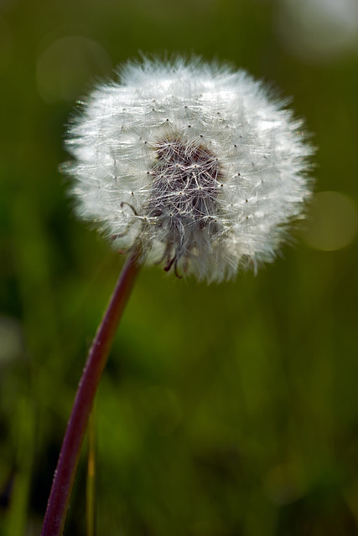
In reality, the dandelion seed at (190, 166) is 4.4 cm wide.
